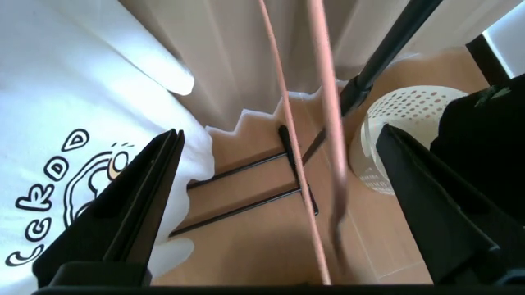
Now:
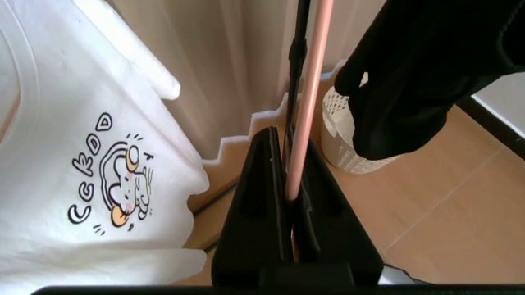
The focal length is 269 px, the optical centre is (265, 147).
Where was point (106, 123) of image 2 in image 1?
[79, 140]
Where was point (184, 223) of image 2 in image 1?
[177, 212]
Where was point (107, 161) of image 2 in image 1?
[79, 180]
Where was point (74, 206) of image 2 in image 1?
[16, 253]
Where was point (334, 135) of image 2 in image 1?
[367, 155]
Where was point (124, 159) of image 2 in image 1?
[105, 170]
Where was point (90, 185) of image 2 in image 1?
[46, 220]
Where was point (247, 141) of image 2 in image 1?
[270, 119]
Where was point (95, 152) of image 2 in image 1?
[59, 177]
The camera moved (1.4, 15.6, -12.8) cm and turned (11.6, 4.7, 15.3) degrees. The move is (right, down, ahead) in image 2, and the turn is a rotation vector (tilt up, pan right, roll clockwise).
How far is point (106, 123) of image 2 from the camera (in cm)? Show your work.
In image 1: (79, 140)
Lens distortion: small
With the camera's turn undone = (79, 140) rotated by (-11.6, -4.7, -15.3) degrees = (50, 254)
Shift in y = 254 - 123 = 131 px
Pixels from centre = 254 - 147 = 107 px
Depth = (focal length * move down - pixels from centre * move ahead) / shift = (269 * 15.6 - 107 * (-12.8)) / 131 = (4196.4 - (-1369.6)) / 131 = 5566 / 131 = 42.5 cm
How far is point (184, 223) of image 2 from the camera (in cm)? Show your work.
In image 1: (177, 212)
Lens distortion: small
With the camera's turn undone = (177, 212) rotated by (-11.6, -4.7, -15.3) degrees = (174, 303)
Shift in y = 303 - 223 = 80 px
Pixels from centre = 303 - 147 = 156 px
Depth = (focal length * move down - pixels from centre * move ahead) / shift = (269 * 15.6 - 156 * (-12.8)) / 80 = (4196.4 - (-1996.8)) / 80 = 6193.2 / 80 = 77.4 cm
